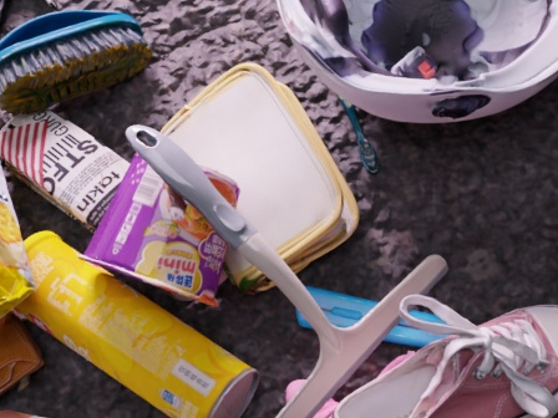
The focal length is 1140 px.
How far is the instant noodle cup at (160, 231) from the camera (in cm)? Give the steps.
Edges: (82, 254), (217, 299)
True span: about 11.0 cm
Span in the image = sqrt((217 - 82)^2 + (299 - 254)^2) = 142 px
Depth = focal length * true span / span in the image = 1140 * 11.0 / 142 = 88.3 cm
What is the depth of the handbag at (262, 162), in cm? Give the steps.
Edges: (205, 88), (308, 265)
True span: about 16.9 cm
Span in the image = sqrt((308 - 205)^2 + (265 - 88)^2) = 205 px
Depth = focal length * true span / span in the image = 1140 * 16.9 / 205 = 94.0 cm
